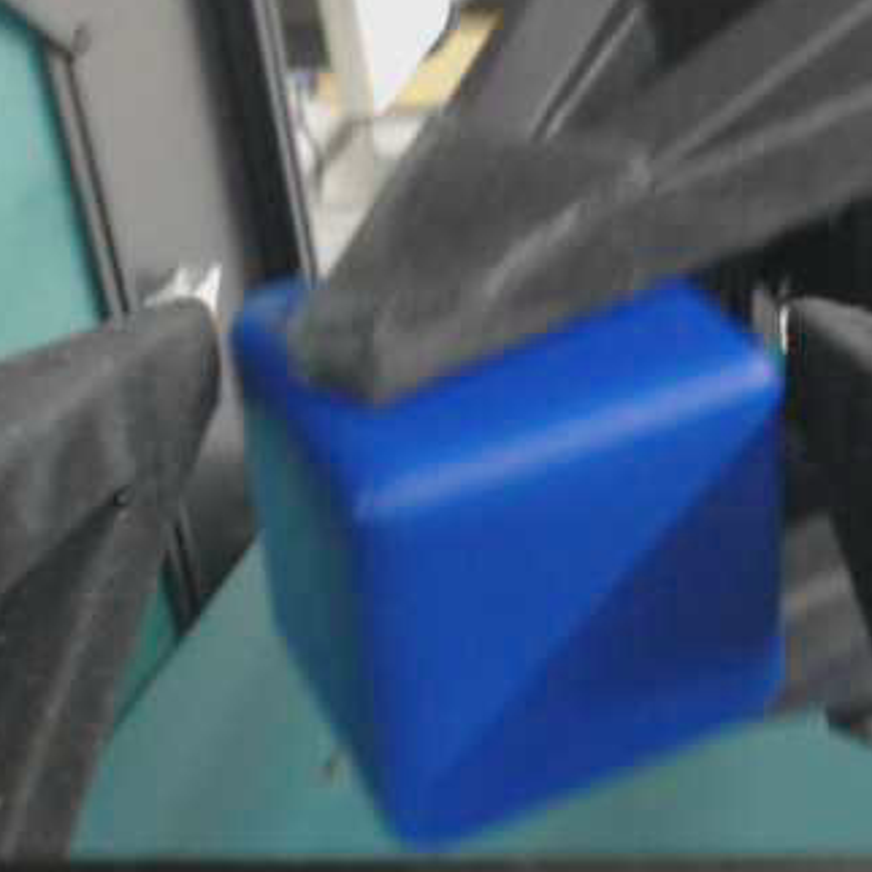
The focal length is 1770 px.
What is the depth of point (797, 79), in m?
0.161
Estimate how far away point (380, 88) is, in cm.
89.9
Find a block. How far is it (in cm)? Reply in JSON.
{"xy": [521, 548], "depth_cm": 14.3}
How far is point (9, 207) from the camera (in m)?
0.571
